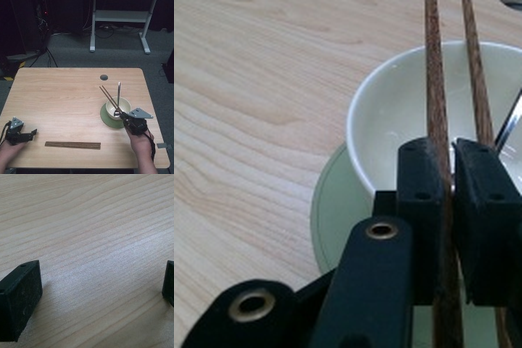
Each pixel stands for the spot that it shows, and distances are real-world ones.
<question>Quick check: how far is the point at [349, 216] from the point at [213, 269]? Tell me briefly.</question>
<answer>7.0 cm</answer>
<question>How far is the point at [422, 264] from where the picture was taken? Answer in a sentence.</question>
<answer>Its depth is about 8.0 cm.</answer>
<question>How far is the point at [252, 103] from where the picture was taken? Tell me briefly.</question>
<answer>Approximately 27.3 cm.</answer>
